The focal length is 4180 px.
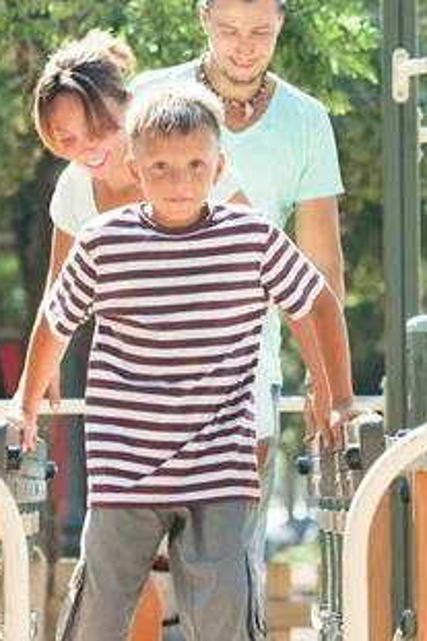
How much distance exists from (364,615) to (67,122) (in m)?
3.26

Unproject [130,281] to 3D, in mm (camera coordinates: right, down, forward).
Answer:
(-151, -72, 7637)

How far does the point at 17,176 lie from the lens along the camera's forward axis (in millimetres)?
29176

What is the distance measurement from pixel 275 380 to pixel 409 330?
67 cm

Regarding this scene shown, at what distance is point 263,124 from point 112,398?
1.63 meters

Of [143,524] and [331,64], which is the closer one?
[143,524]

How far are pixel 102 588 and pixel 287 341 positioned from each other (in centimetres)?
2698

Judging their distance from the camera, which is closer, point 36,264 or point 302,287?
point 302,287

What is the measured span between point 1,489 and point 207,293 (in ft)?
6.89

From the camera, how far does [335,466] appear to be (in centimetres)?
800

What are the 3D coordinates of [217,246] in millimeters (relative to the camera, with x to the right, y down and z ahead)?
(8, -137, 7687)

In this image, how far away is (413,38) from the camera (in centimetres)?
1248

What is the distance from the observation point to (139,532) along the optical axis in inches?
300

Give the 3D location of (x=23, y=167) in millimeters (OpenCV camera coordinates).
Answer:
(-1312, -1055, 28863)

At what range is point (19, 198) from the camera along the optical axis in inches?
1299

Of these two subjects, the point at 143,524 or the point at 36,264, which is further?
the point at 36,264

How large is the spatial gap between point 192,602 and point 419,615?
1014 mm

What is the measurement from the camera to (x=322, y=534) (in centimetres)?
892

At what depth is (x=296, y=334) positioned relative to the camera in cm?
790

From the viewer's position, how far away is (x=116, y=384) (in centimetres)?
757

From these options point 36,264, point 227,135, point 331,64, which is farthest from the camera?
point 36,264

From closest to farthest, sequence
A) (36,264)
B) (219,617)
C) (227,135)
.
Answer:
(219,617), (227,135), (36,264)

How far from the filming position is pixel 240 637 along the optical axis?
7.58m
